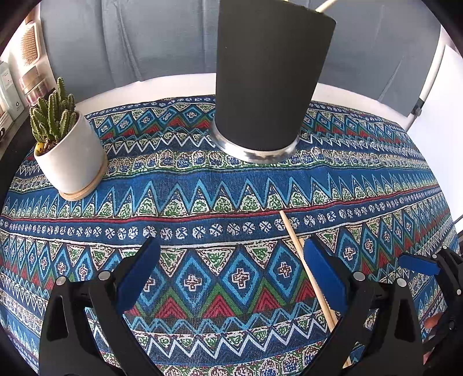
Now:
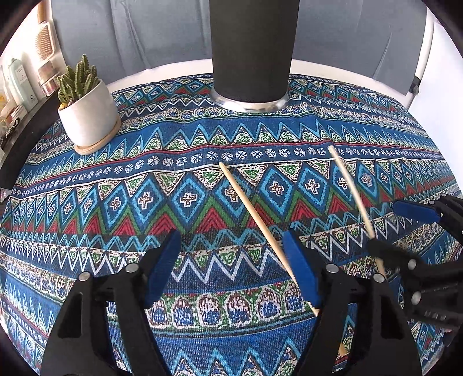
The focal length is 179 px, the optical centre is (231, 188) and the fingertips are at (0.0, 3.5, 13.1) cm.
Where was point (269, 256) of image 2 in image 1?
[274, 335]
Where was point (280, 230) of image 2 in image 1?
[285, 312]
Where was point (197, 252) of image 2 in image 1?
[206, 335]
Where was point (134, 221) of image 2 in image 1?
[138, 303]
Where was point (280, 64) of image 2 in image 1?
[295, 107]
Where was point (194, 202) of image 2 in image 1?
[199, 286]
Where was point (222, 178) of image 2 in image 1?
[228, 260]
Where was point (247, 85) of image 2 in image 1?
[257, 132]
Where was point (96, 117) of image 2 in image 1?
[77, 162]
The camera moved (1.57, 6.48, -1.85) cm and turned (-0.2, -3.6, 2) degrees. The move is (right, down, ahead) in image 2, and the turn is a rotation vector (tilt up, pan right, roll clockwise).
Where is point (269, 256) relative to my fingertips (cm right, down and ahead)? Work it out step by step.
In image 1: (274, 335)
Lens distortion: too large to triangulate
Depth ≈ 11.6 cm
Right of the camera ≈ 2.7 cm
Down from the camera ≈ 4.7 cm
From the fingertips = (right, down, depth) − fingertips = (2.7, 4.7, 11.6) − (0.0, 3.5, 13.1) = (2.7, 1.2, -1.5) cm
Between the fingers? maybe
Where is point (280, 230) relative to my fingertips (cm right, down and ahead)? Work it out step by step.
In image 1: (285, 312)
Lens distortion: too large to triangulate
Depth ≈ 12.7 cm
Right of the camera ≈ 3.7 cm
Down from the camera ≈ 3.1 cm
From the fingertips = (right, down, depth) − fingertips = (3.7, 3.1, 12.7) − (0.0, 3.5, 13.1) = (3.7, -0.4, -0.4) cm
Between the fingers? maybe
